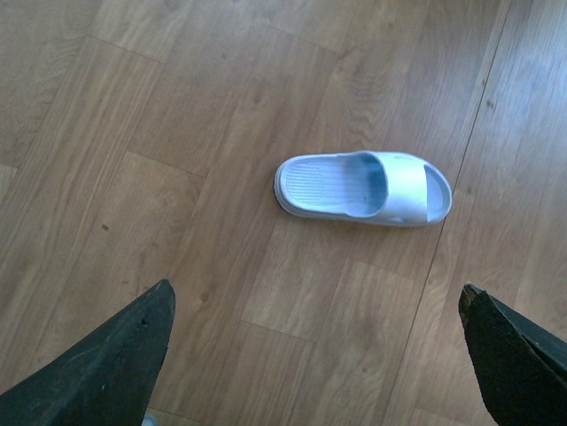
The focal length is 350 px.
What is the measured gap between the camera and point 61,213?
43.3 centimetres

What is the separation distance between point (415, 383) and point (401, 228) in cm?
21.3

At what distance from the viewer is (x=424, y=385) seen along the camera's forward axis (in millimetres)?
482

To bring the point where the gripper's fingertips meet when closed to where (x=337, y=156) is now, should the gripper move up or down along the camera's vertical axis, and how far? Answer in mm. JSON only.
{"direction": "up", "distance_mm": 102}

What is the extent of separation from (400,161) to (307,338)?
260mm

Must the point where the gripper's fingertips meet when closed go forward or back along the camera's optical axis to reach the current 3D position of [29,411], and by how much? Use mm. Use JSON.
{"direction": "back", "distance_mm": 45}

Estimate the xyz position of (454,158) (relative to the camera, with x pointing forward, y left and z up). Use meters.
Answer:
(0.518, -0.252, 0.087)

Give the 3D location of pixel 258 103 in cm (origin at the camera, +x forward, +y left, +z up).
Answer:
(48.1, 3.4, 15.6)

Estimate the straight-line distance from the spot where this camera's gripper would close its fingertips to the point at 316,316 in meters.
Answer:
0.387

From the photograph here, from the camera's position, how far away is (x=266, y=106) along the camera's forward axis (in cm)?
48.3

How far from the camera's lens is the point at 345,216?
461 millimetres

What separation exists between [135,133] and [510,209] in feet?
1.796

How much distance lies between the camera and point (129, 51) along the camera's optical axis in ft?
1.525

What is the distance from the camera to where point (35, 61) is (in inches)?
17.57

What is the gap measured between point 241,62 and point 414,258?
1.188 feet

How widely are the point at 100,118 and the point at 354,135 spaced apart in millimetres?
339

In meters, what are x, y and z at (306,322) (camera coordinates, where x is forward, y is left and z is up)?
(0.469, -0.032, -0.139)

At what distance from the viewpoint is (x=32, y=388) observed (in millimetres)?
61

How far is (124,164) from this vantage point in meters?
0.451

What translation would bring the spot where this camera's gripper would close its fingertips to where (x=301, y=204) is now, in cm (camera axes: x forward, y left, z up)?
(35.2, -1.5, 3.8)

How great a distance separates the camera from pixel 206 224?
460mm

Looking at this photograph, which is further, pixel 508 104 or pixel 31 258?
pixel 508 104

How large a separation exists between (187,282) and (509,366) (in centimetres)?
41.3
